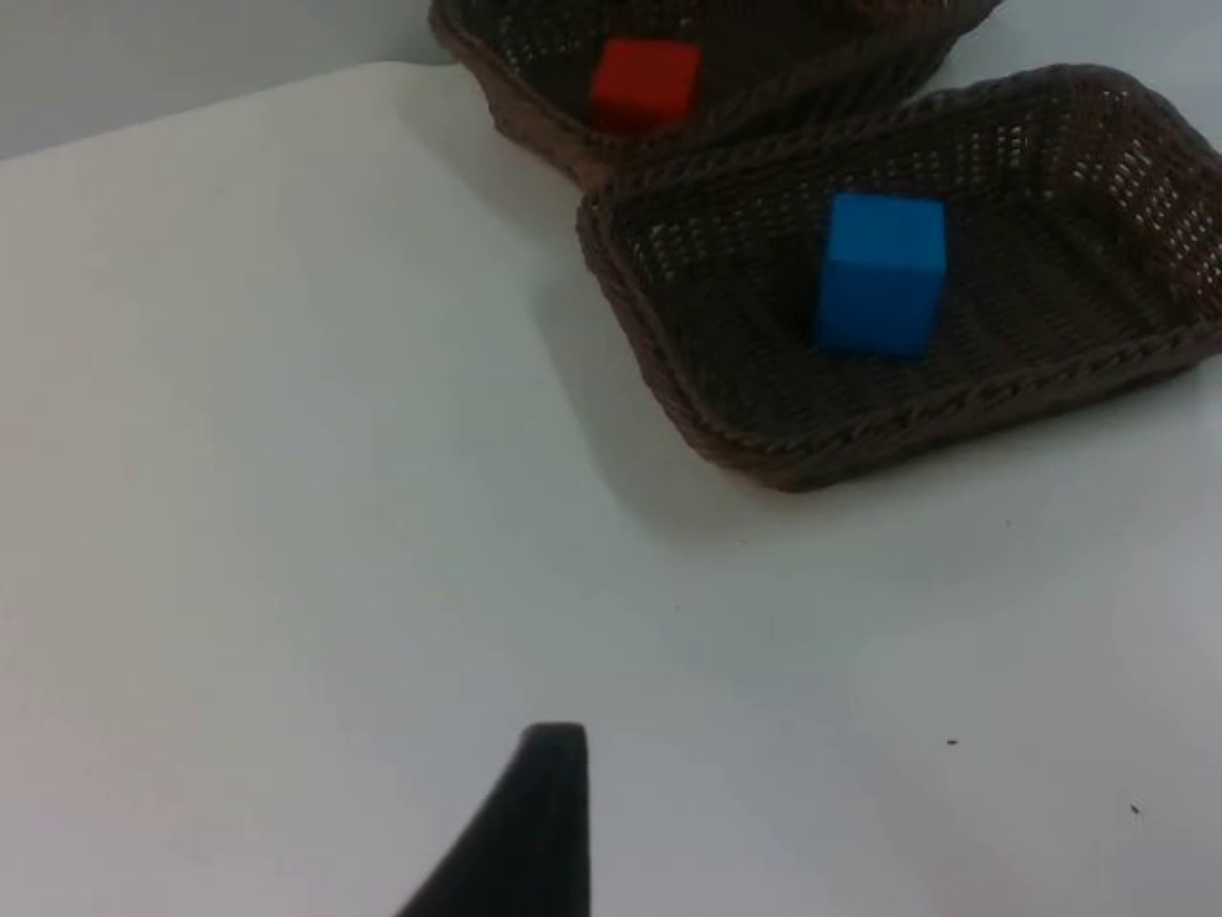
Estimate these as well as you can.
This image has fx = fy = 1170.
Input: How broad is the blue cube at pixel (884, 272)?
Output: 5.1cm
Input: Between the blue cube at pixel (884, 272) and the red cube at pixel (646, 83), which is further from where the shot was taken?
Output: the red cube
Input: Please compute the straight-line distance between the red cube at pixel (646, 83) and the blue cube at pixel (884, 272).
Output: 17.5cm
